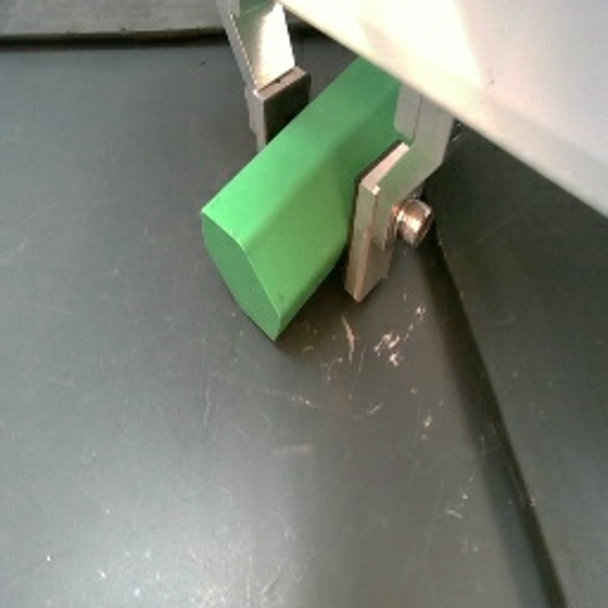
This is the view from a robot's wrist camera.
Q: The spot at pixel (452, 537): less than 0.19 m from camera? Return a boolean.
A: True
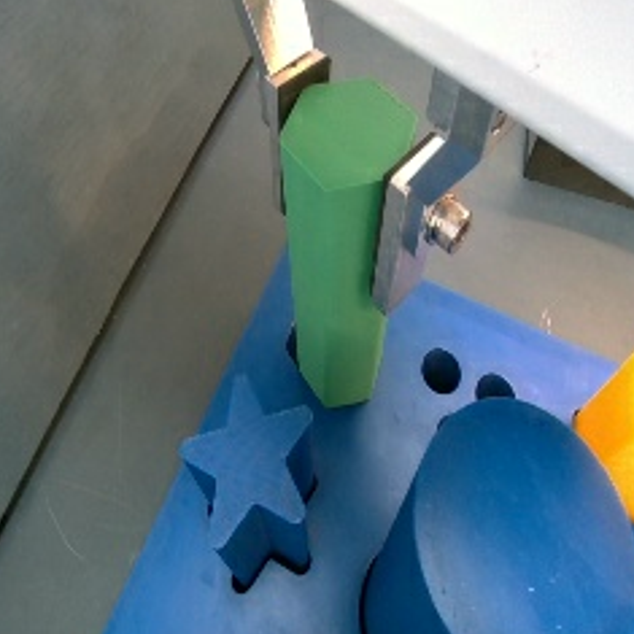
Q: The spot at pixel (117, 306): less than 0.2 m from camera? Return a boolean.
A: False
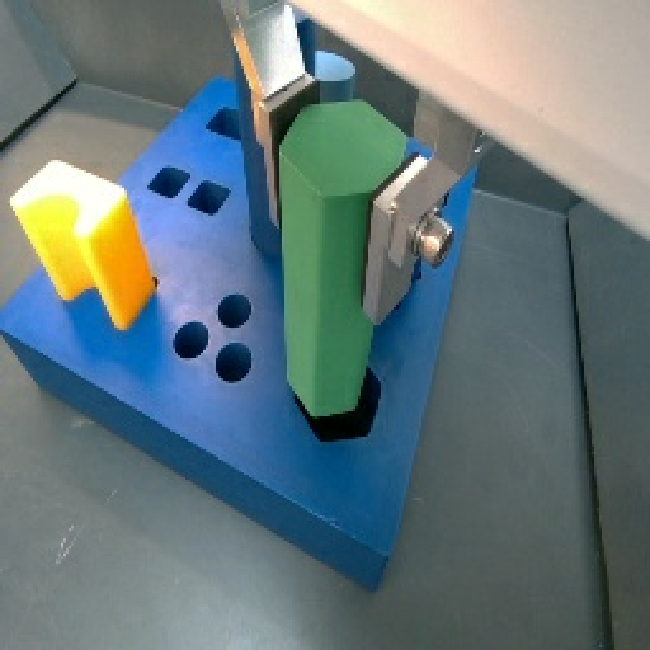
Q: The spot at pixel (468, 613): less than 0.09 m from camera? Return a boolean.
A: False
